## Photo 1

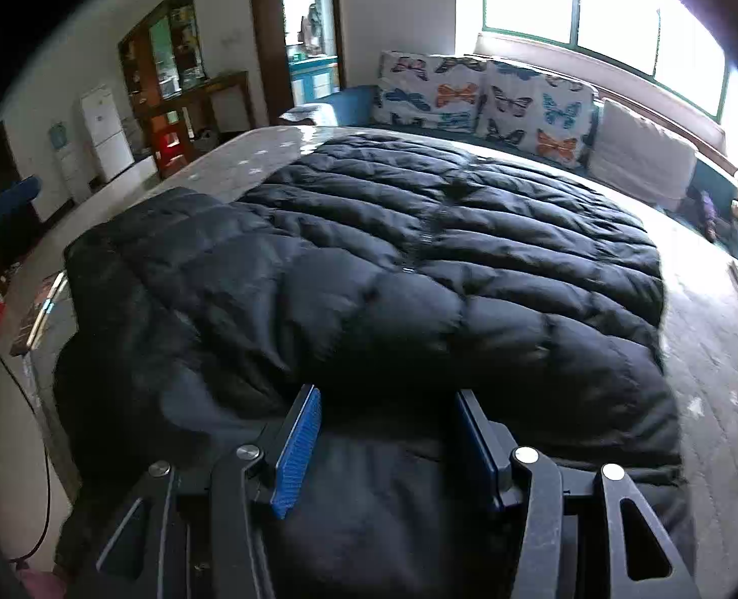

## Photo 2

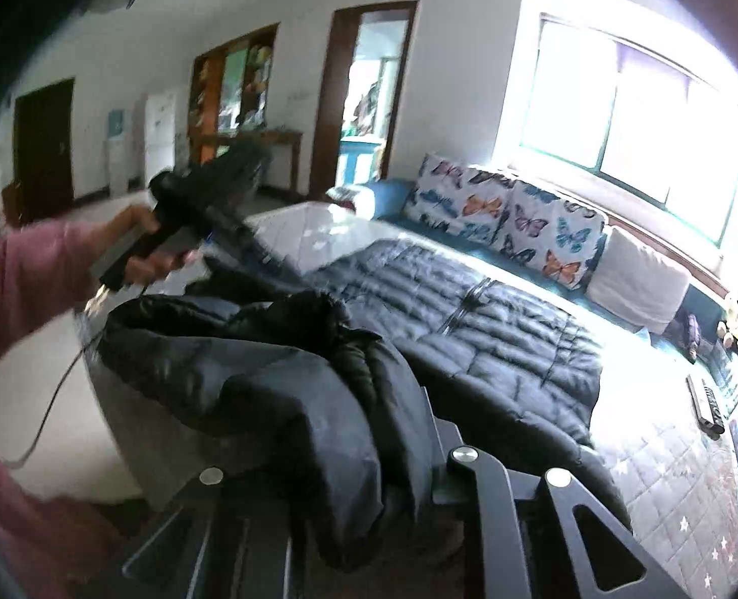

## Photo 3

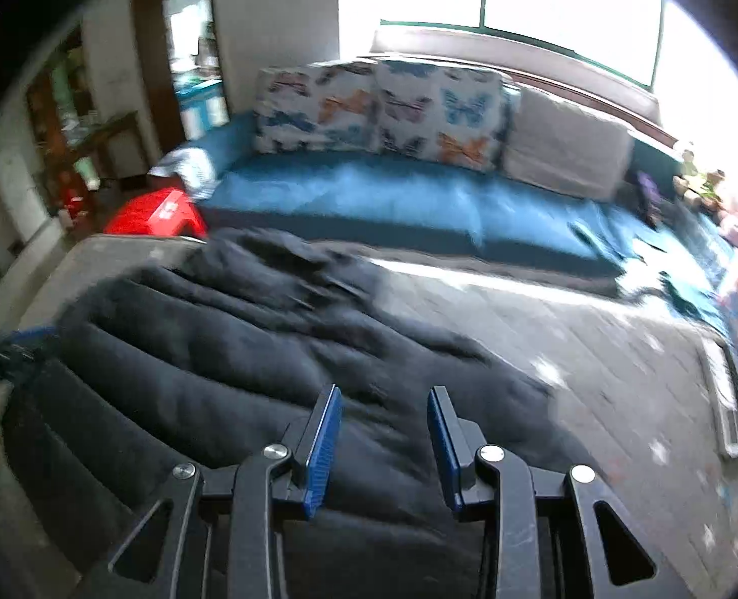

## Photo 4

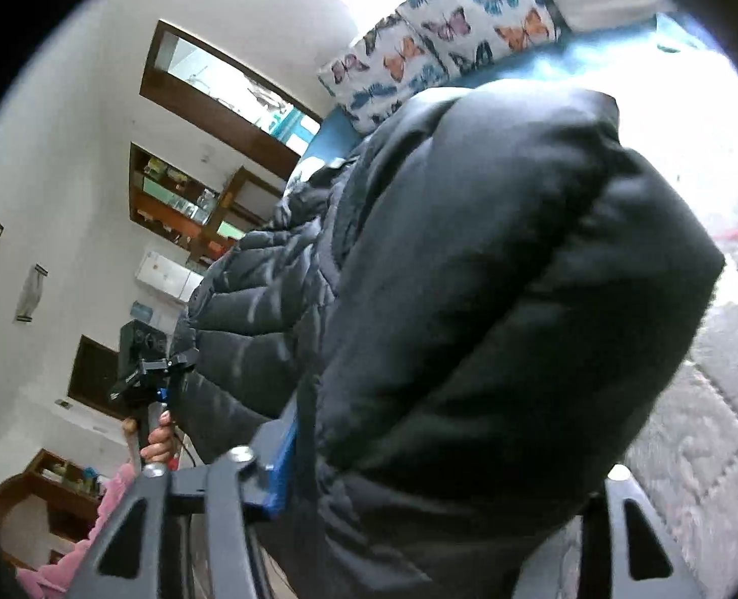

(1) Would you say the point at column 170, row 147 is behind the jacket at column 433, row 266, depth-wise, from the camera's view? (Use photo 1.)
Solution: yes
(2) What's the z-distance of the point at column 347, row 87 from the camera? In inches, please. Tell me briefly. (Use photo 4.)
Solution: Close to 52.9 inches.
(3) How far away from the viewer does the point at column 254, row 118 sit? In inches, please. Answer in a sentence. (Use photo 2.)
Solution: That's 103.7 inches.
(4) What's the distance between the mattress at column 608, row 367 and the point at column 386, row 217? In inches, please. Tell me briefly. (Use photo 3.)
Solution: Roughly 32.3 inches in a straight line.
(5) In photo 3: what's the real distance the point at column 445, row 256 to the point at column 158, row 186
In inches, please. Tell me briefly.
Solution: 42.6 inches
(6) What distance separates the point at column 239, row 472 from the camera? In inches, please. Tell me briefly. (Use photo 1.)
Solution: Approximately 2.4 inches.
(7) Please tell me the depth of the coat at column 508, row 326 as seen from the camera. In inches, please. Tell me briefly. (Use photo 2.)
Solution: Looks like 14.1 inches.
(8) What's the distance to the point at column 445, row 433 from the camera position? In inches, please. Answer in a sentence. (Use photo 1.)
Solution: The depth is 4.8 inches.
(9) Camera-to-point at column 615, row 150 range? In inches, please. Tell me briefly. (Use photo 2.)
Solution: Approximately 65.7 inches.
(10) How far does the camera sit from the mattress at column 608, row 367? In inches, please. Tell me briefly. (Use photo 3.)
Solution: 8.2 inches.
